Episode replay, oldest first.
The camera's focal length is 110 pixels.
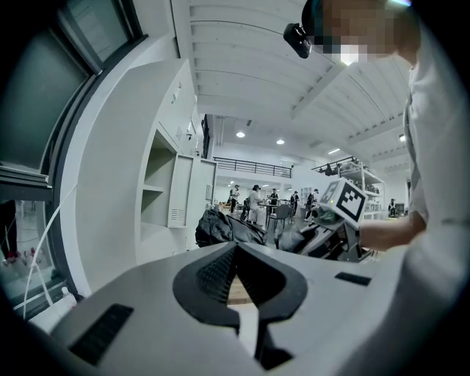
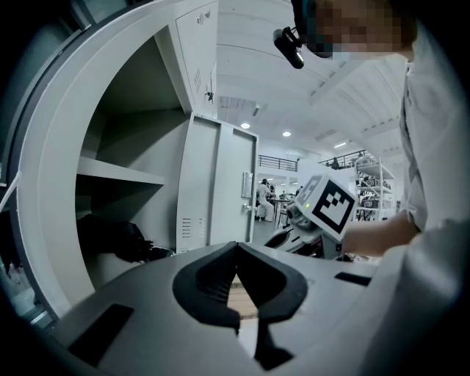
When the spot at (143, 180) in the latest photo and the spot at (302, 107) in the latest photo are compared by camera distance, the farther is the spot at (302, 107) in the latest photo.
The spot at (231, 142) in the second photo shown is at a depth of 14 inches.
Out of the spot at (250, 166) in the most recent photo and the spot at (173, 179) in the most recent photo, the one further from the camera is the spot at (250, 166) in the most recent photo.
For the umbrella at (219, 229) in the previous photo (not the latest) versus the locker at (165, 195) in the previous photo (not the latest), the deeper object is the locker.
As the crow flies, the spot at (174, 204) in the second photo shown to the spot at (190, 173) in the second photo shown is 4 inches.
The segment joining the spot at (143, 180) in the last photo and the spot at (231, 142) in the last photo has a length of 11 inches.
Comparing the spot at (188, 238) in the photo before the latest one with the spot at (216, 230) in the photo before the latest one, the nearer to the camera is the spot at (216, 230) in the photo before the latest one.
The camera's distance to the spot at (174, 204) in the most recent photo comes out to 12 inches.
